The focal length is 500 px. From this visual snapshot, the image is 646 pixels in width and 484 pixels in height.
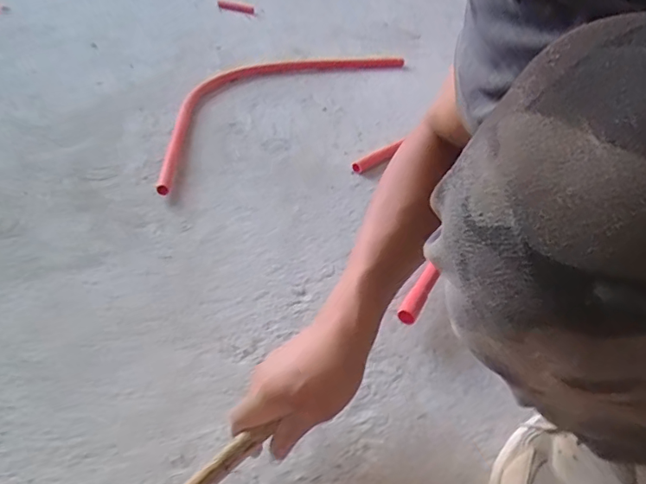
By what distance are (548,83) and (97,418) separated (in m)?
0.501

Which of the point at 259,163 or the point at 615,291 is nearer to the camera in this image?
the point at 615,291

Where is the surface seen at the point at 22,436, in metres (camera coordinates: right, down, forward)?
(-0.286, 0.185, 0.475)

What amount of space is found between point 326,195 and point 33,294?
17.38 inches

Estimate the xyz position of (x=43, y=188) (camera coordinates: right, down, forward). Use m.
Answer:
(-0.435, -0.083, 0.775)

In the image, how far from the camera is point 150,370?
54.0cm

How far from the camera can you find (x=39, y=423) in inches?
19.08

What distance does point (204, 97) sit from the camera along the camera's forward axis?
104.2 centimetres

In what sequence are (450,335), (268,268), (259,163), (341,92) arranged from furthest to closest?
(341,92) → (259,163) → (268,268) → (450,335)

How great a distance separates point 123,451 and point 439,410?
32.2 centimetres

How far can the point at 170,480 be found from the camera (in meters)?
0.456

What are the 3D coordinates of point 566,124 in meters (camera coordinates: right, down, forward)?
(0.072, -0.035, 0.147)

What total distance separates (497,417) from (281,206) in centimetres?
43.9

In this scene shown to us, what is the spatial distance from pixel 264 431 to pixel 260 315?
0.670 ft

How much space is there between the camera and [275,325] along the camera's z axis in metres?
0.608

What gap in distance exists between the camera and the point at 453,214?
0.176 m

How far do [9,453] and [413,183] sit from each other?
0.450 metres

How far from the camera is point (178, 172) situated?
0.817m

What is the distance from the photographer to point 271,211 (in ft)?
2.551

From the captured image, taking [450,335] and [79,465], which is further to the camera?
[450,335]

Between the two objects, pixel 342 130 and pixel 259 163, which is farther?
pixel 342 130

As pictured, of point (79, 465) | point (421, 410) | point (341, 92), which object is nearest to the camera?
point (79, 465)

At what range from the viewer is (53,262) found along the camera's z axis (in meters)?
0.651
